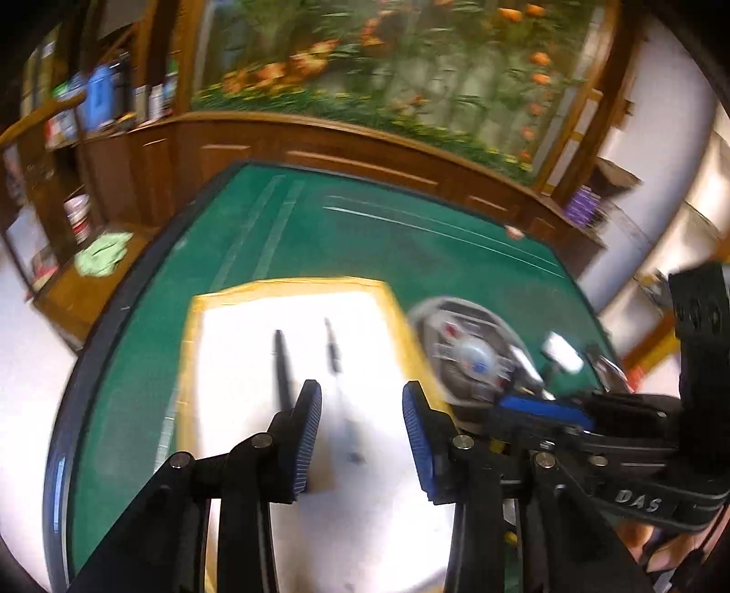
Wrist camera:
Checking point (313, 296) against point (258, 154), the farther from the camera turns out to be point (258, 154).
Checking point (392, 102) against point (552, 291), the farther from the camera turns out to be point (392, 102).
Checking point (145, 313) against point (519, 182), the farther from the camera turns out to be point (519, 182).
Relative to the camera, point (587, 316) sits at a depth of 0.47 m.
